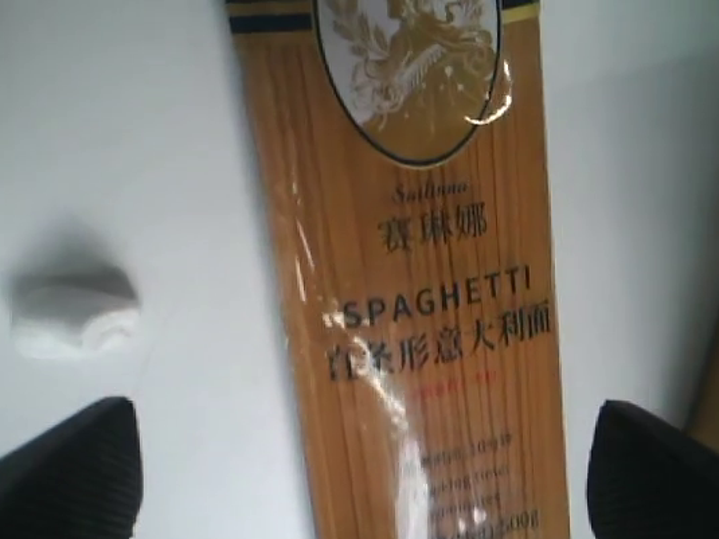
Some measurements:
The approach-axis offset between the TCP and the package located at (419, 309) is 3.4 in.
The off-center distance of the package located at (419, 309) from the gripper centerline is 0.7 in to the right.
